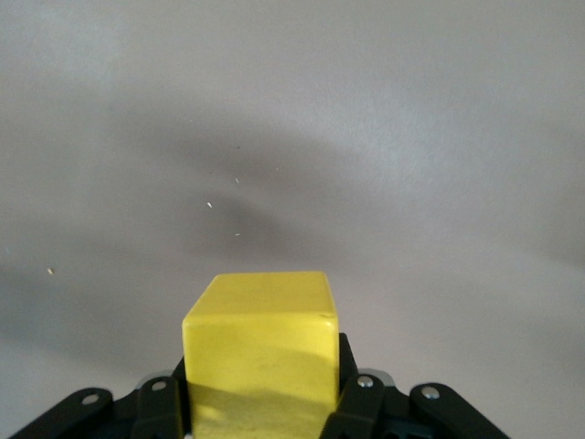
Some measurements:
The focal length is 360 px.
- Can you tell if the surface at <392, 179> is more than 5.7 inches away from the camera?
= Yes
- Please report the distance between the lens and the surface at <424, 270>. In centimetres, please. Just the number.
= 30.6
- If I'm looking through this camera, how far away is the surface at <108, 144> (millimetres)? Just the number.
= 301
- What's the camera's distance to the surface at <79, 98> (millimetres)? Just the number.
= 294
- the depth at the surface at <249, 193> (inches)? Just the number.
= 12.0
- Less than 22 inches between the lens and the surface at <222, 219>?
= Yes
